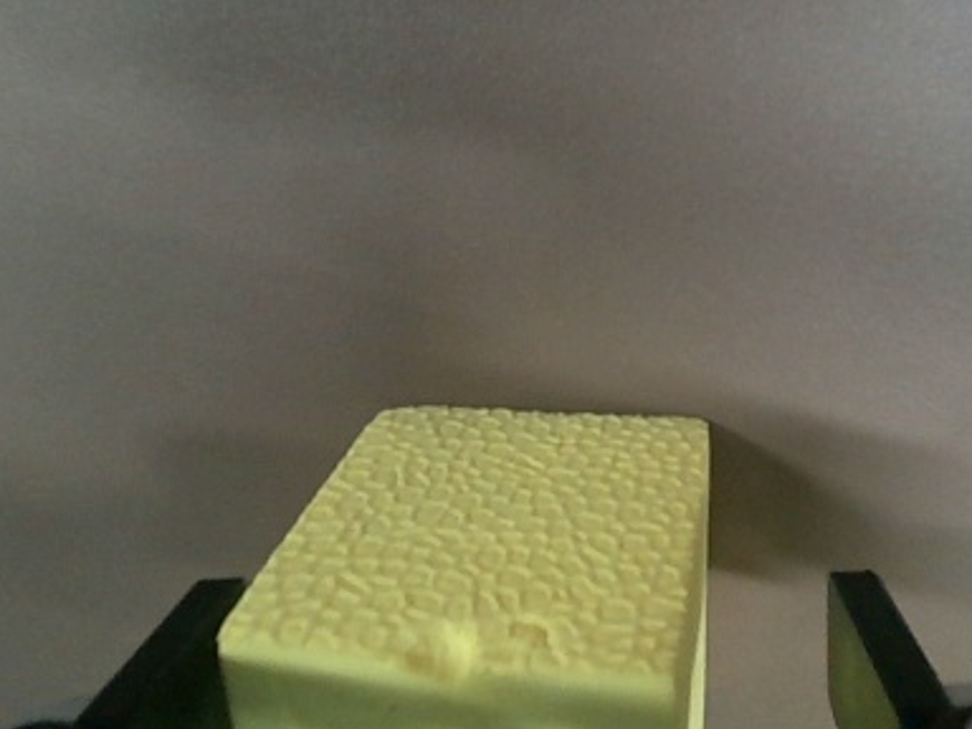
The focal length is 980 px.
Operator: Give the horizontal offset in the image from the fingertips to the pale yellow block.
Robot: Left 6 mm
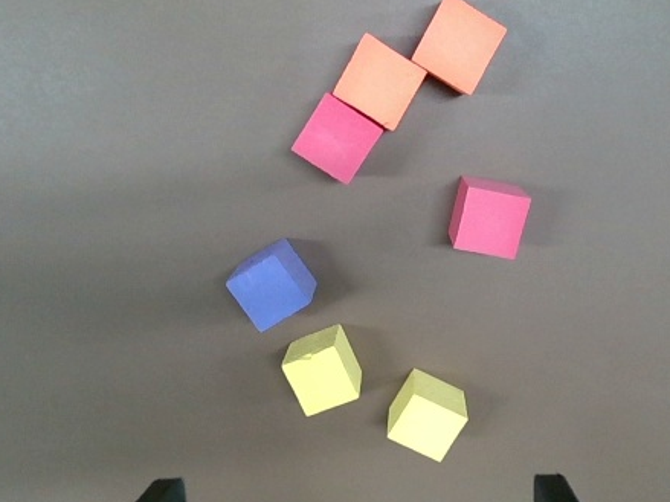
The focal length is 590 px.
Operator: Give the horizontal offset in the image from the fingertips to the sky-blue block at 272,284.
A: left 107 mm B: right 107 mm
Robot: A
